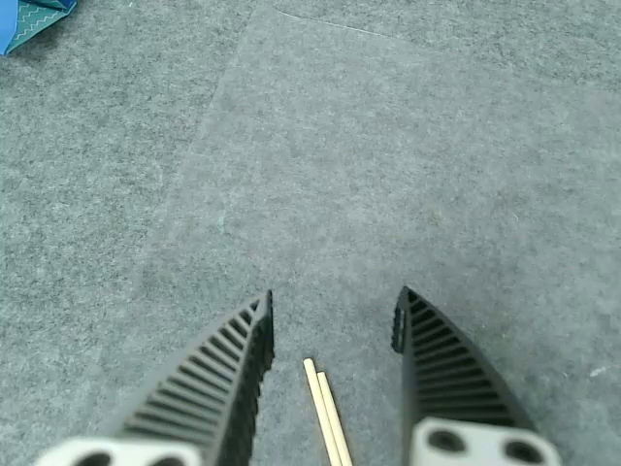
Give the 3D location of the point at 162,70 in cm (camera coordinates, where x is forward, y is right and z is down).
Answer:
(34.1, -11.3, -12.6)

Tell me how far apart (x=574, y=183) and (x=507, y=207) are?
2.10 inches

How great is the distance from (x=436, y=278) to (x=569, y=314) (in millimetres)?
85

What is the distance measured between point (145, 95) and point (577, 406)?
357 millimetres

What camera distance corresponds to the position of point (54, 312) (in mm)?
276

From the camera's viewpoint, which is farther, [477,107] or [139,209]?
[477,107]

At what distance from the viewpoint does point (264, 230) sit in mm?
295

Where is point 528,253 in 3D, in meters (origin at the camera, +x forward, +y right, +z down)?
(0.292, 0.146, 0.014)

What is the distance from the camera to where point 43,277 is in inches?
11.15

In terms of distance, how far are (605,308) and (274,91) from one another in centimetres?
27.2

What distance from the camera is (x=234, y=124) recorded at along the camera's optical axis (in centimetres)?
32.4

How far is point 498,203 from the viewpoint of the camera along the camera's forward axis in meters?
0.30

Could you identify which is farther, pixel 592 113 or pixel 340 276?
pixel 592 113

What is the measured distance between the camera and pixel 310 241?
0.29 m

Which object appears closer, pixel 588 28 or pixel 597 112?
pixel 597 112

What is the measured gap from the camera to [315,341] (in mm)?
271

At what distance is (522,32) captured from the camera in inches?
14.13
